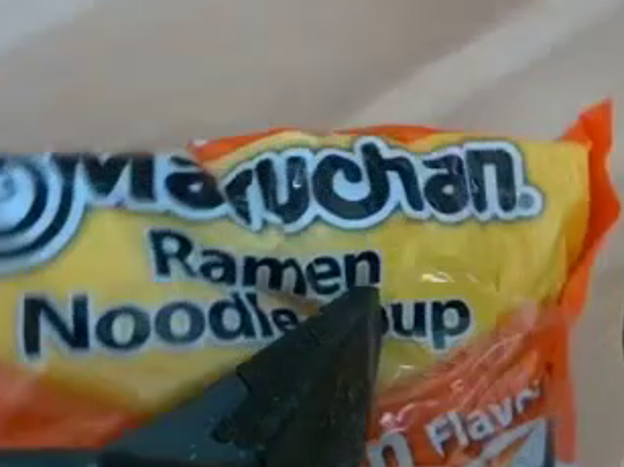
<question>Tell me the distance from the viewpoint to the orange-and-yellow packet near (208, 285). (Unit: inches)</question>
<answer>Approximately 4.0in.</answer>
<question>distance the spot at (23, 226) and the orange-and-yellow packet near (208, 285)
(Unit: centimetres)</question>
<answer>Approximately 2.6cm.</answer>
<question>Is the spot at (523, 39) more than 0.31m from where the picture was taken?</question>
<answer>No.</answer>
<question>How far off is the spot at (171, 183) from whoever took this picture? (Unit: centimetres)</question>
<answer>Approximately 10.3cm.</answer>
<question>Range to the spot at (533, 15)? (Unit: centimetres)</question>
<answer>Approximately 14.0cm.</answer>
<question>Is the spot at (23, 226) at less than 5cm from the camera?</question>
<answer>No.</answer>
